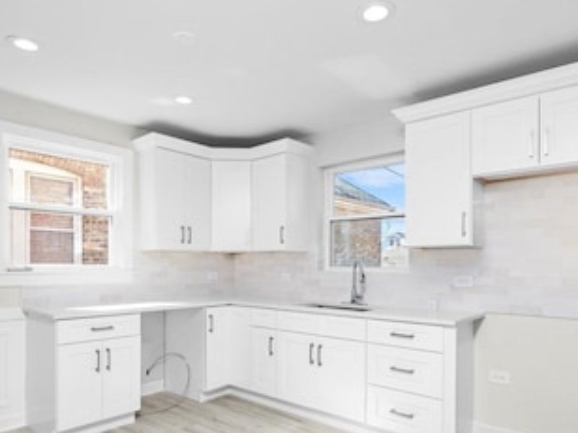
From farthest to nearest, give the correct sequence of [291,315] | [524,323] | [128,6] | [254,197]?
1. [254,197]
2. [291,315]
3. [524,323]
4. [128,6]

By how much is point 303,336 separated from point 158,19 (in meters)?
2.40

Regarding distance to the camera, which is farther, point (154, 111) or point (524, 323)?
point (154, 111)

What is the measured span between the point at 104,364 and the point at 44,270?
3.17ft

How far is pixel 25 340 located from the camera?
3.30 m

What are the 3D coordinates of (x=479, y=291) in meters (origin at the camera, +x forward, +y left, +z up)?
(3.26, -1.38, -0.57)

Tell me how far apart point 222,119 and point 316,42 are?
157cm

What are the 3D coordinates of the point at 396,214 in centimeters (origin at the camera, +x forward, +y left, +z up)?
(391, -92, -2)

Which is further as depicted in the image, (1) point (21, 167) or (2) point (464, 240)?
(1) point (21, 167)

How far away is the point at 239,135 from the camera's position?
4.63m

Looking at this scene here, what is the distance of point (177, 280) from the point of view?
4433 millimetres

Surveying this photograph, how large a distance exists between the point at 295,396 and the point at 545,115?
8.64 ft

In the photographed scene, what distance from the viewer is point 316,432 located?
125 inches

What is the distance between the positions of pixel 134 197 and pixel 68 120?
0.82 meters

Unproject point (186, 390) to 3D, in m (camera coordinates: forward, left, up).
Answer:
(4.01, 0.97, -1.66)

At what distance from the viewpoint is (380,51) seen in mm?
2821

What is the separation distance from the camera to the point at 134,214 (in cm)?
413

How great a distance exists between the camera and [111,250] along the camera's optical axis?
4005mm

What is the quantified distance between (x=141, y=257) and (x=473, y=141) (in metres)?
2.97

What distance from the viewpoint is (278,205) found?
169 inches

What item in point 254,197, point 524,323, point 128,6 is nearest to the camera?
point 128,6

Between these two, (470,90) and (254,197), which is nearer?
(470,90)

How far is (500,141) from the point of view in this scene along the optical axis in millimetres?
2974
